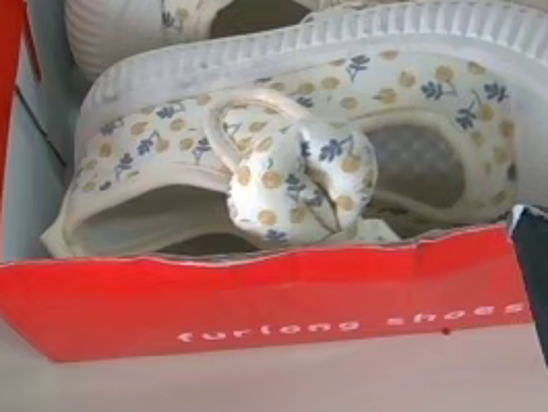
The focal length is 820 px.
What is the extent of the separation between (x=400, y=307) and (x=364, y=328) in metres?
0.018

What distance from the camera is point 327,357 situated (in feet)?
0.783

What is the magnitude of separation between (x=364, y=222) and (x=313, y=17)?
6.2cm

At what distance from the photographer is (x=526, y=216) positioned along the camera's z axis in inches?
4.21

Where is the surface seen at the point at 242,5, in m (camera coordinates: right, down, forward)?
(-0.010, -0.061, 0.248)

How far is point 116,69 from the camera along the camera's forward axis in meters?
0.234

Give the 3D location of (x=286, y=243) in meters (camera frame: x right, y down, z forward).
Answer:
(0.003, 0.009, 0.199)

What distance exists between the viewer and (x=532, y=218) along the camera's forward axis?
105mm

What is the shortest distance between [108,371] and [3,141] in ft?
0.248

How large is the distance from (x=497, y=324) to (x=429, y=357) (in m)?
0.021

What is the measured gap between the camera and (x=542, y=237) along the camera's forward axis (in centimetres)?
10.2

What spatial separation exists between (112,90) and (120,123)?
14mm

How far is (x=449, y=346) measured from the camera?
23.6 cm

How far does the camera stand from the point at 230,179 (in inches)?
7.95

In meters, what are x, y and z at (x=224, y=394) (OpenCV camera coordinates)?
(-0.015, 0.054, 0.236)

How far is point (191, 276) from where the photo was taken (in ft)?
0.627

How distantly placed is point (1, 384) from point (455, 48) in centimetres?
16.4

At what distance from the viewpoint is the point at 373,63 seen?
218 millimetres
